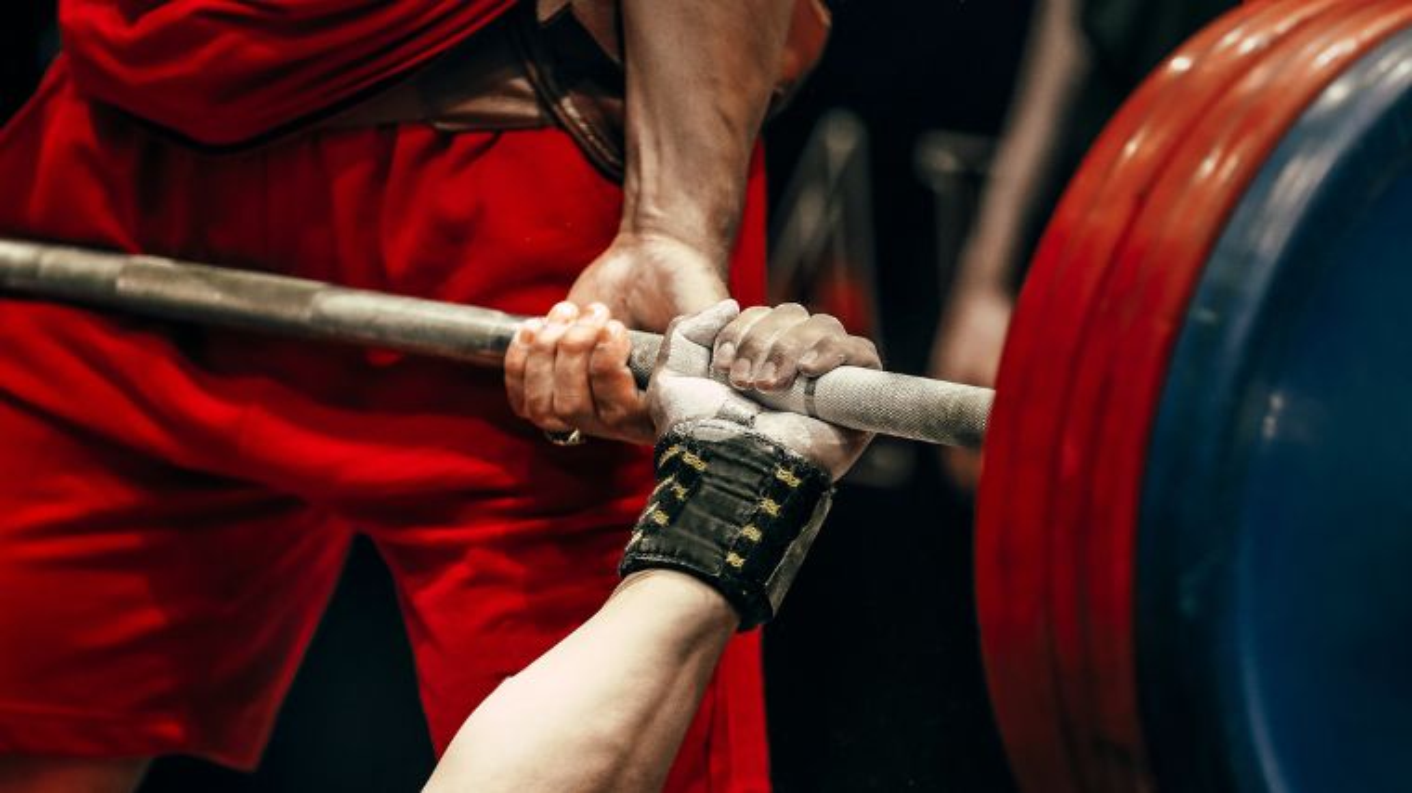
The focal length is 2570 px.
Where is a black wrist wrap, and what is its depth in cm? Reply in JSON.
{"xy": [731, 513], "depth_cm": 121.1}
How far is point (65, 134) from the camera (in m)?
1.450
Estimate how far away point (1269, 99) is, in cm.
107.7
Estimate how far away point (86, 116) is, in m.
1.447
